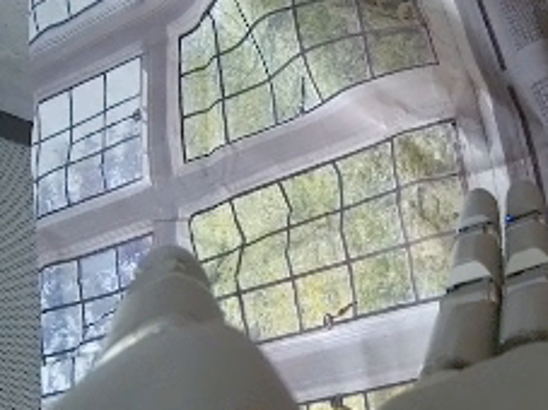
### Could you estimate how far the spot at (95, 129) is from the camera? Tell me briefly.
84.0 cm from the camera.

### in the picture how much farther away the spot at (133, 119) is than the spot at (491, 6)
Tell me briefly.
Looks like 24.1 cm.

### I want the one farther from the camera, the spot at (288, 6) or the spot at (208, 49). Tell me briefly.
The spot at (208, 49), by depth.

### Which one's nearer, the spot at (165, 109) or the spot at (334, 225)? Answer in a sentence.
I'd say the spot at (334, 225).

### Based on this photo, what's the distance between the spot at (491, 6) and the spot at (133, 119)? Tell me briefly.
Just about 48.2 cm.

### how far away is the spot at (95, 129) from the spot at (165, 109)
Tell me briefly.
roughly 12.4 cm

